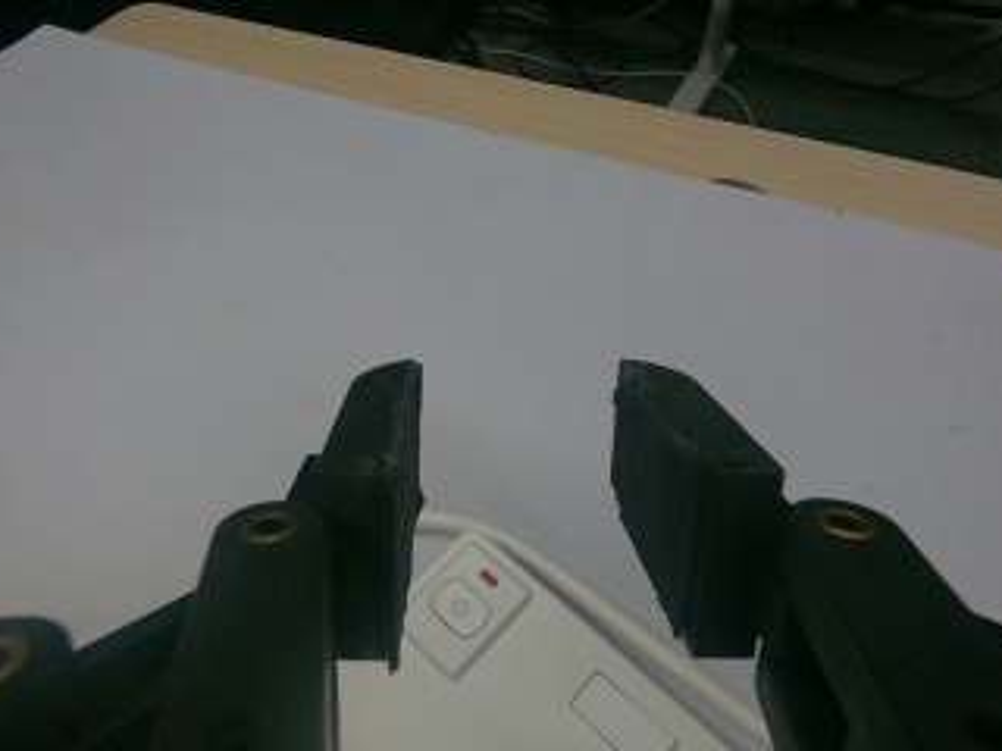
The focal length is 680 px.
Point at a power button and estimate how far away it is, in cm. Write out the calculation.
Pixel: (458, 602)
Edge pixels: (440, 589), (480, 628)
Apparent span = sqrt((480 - 440)**2 + (628 - 589)**2) = 56 px
Physical span ~ 1.8 cm
Distance = focal length * physical span / apparent span = 680 * 1.8 / 56 = 21.9 cm
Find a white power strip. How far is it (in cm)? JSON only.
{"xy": [508, 680], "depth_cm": 20.6}
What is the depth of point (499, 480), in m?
0.276
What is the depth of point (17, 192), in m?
0.413
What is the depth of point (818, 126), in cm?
148.1
